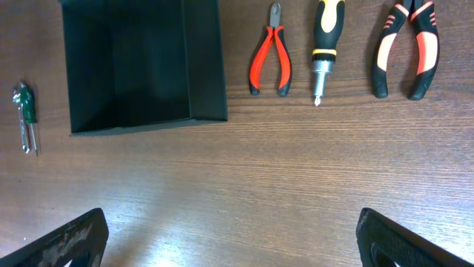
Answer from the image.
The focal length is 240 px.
What lateral correction lines the TCP up with the pliers seen at (422, 18) in cm? Roughly is fine.
right by 18
How far forward must the end effector still travel before its fingertips draw level with the pliers seen at (422, 18) in cm? Roughly is fine.
18
What's the straight-line gap from fingertip to the box seen at (147, 84) in cm? Roughly is fine.
33
What is the vertical displacement of the pliers seen at (422, 18) from the gripper axis in the end effector's frame in cm? Roughly is fine.
up by 8
